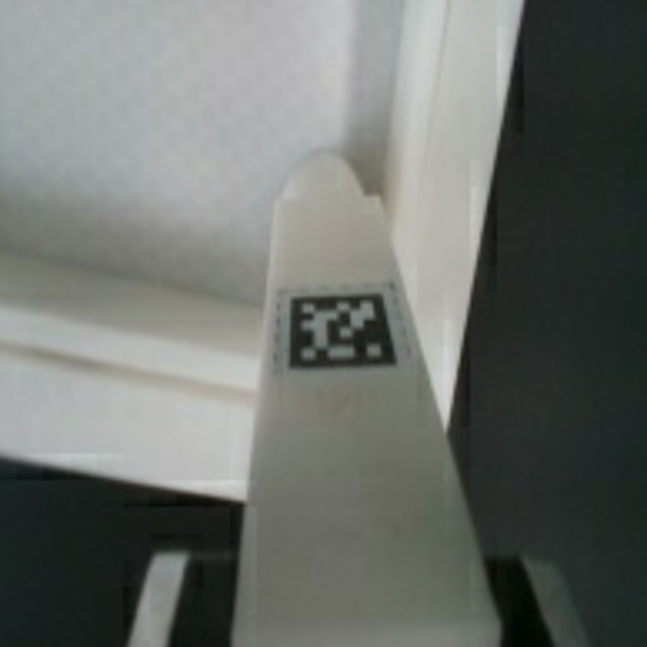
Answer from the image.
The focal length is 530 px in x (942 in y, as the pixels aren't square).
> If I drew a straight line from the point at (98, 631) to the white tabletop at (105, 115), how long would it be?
0.125 metres
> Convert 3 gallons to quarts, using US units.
3 US gallons is 12 quarts.
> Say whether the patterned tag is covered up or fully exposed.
Fully exposed
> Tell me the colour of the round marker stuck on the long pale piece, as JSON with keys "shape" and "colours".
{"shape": "square, not round", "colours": "black and white"}
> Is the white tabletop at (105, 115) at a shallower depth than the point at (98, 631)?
Yes
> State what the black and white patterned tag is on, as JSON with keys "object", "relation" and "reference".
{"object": "black and white patterned tag", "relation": "on", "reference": "long white piece with a rounded tip"}
